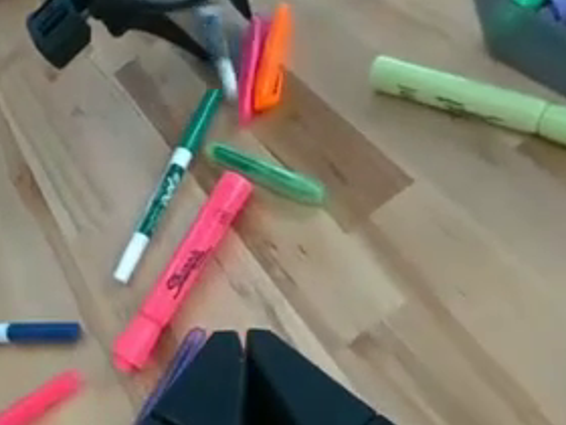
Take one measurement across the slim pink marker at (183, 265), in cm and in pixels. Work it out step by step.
Real span ≈ 12.2 cm
Endpoints: (120, 369), (239, 176)
Span in pixels = √((239 - 120)² + (369 - 176)²) = 227 px
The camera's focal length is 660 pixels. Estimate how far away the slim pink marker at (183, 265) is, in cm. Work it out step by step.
Distance from the camera = focal length · real span / span in pixels = 660 · 12.2 / 227 = 35.5 cm
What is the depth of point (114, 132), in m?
0.449
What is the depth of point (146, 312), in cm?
34.1
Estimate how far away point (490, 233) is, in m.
0.301
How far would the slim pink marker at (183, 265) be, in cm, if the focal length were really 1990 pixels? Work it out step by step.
Distance from the camera = focal length · real span / span in pixels = 1990 · 12.2 / 227 = 107.0 cm
